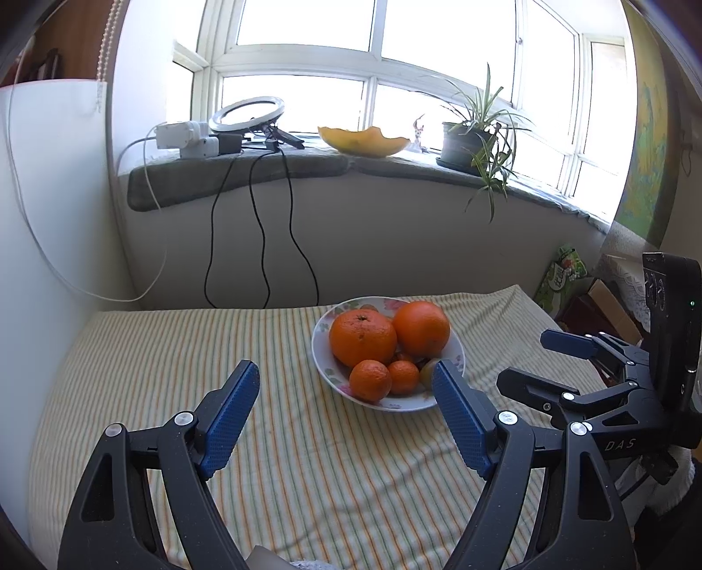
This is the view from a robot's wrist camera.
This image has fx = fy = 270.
Operator: Need depth of the potted plant @ (470, 140) from the camera. I need it in inches. Answer in a sentence.
Robot: The depth is 19.2in.
Operator: What's the depth to the power strip @ (187, 135) in inches? Tell me briefly.
Robot: Depth: 13.7in.
Operator: What depth does the camera see the white floral plate @ (323, 351) at in inches? Tell me briefly.
Robot: Maybe 11.3in.
Operator: If I'm looking through this camera, how far away is the yellow bowl @ (363, 141) in inches? Tell me briefly.
Robot: Estimated at 16.7in.
Operator: What is the direct line distance between the yellow bowl @ (363, 141) and the power strip @ (187, 135) in inches? Tell me briefly.
Robot: Straight line: 12.4in.
Operator: I'm trying to figure out if the spot at (254, 457) or the striped tablecloth @ (176, 351) is closer to the camera. Which? Answer in a sentence.
Robot: The spot at (254, 457) is closer to the camera.
Operator: Compute the norm of the vector from the white floral plate @ (323, 351) to the potted plant @ (470, 140). I need it in inches. Tell me briefly.
Robot: ~21.4in
